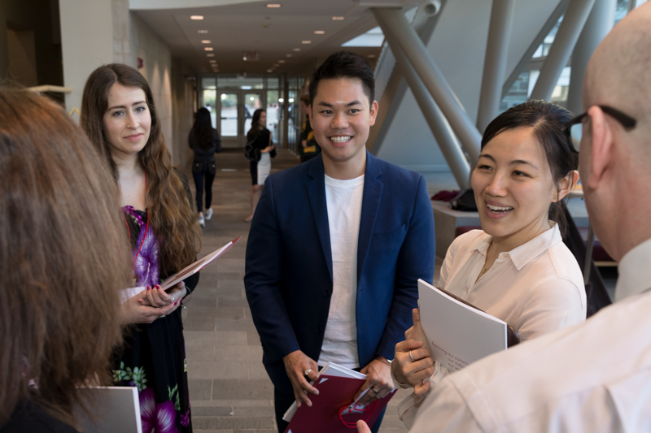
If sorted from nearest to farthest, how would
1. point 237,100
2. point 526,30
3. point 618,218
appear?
point 618,218
point 526,30
point 237,100

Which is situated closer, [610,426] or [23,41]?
[610,426]

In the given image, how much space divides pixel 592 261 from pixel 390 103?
7.76 meters

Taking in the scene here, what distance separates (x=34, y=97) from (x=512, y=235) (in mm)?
1217

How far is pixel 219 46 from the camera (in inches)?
599

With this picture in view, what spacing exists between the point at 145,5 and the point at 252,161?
10.7 ft

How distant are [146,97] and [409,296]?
4.65ft

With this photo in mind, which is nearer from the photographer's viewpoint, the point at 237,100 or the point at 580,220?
the point at 580,220

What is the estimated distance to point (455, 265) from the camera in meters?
1.66

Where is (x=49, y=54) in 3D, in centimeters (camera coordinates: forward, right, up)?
(1327, -741, 436)

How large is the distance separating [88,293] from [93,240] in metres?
0.08

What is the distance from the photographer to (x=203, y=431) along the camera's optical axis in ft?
9.73

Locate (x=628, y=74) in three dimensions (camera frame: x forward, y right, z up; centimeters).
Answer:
(65, 40, 19)

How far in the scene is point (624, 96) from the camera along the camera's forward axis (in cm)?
65

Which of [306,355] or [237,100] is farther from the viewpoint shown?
[237,100]

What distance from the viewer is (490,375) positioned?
1.97 ft

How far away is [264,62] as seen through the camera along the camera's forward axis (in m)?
21.2

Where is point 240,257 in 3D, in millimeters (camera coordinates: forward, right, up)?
(6992, -1202, -575)

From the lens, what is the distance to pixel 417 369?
1.29 meters

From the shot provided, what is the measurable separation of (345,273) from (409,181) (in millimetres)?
428

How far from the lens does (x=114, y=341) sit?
0.85m

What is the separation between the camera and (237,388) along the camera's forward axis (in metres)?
3.51

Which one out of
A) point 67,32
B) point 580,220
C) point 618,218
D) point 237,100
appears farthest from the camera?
point 237,100
